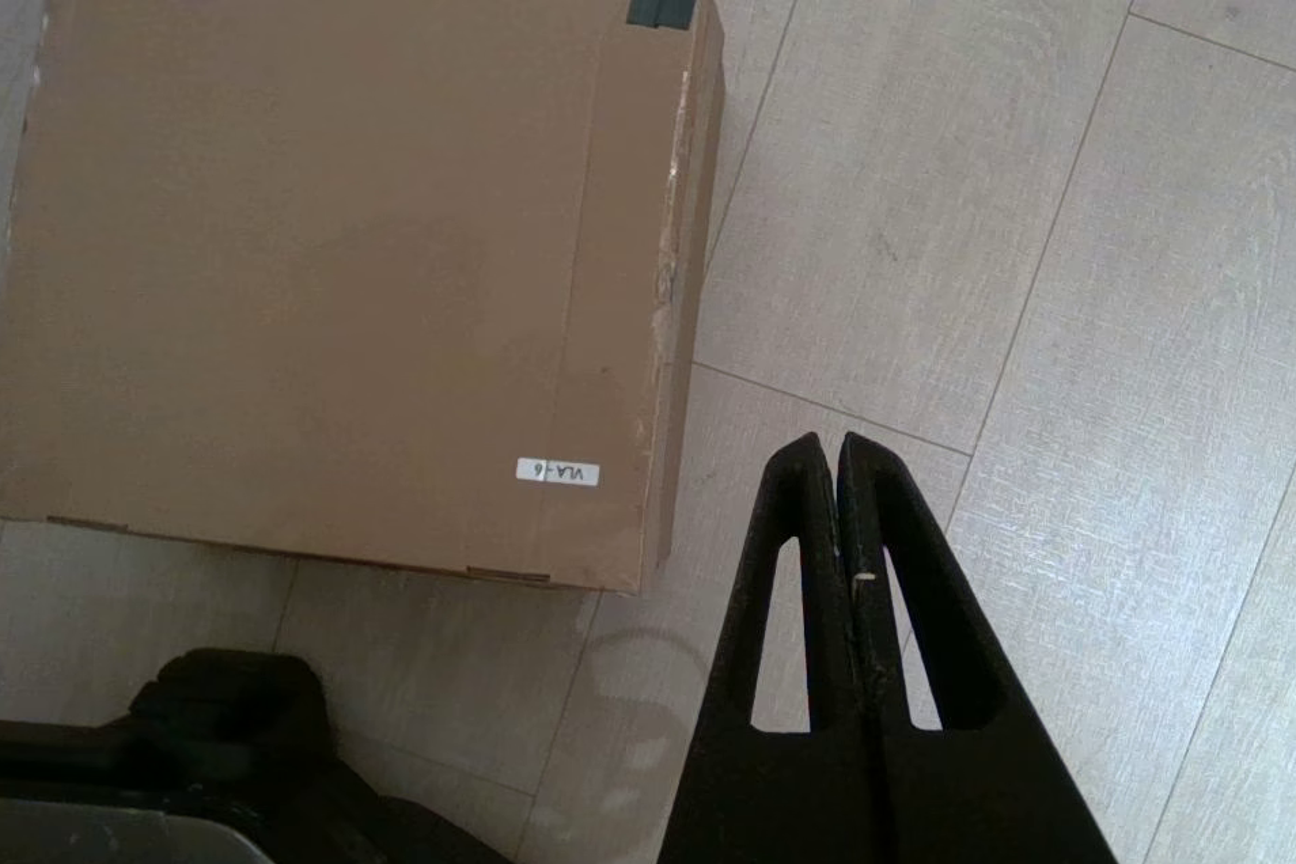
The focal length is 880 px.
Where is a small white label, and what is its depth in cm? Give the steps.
Location: (542, 470)
Edge pixels: (518, 468), (598, 475)
Apparent size = sqrt((598 - 518)**2 + (475 - 468)**2) = 80 px
True size ~ 4.1 cm
Depth = focal length * true size / apparent size = 880 * 4.1 / 80 = 45.1 cm
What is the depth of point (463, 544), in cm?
45.2
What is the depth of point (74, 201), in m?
0.45
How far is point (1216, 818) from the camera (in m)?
0.66
